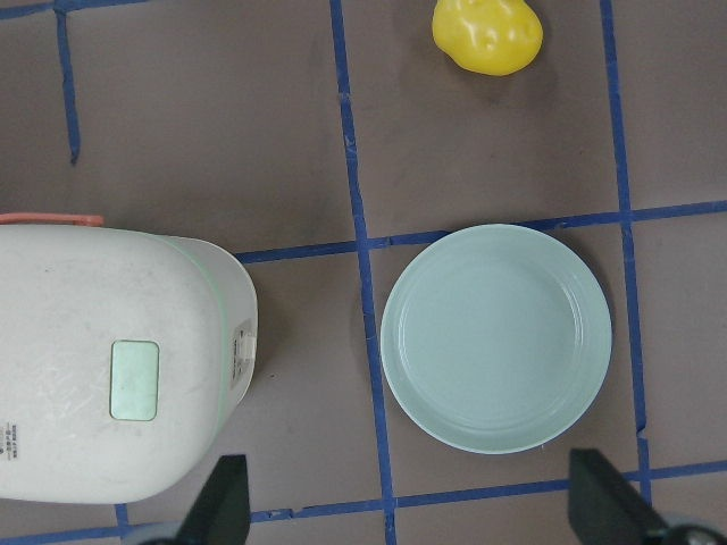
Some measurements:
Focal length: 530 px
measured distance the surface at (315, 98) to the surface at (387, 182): 10.0 cm
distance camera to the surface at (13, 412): 29.3 cm
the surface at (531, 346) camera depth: 47.7 cm
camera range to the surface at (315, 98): 47.3 cm
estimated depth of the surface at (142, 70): 47.1 cm
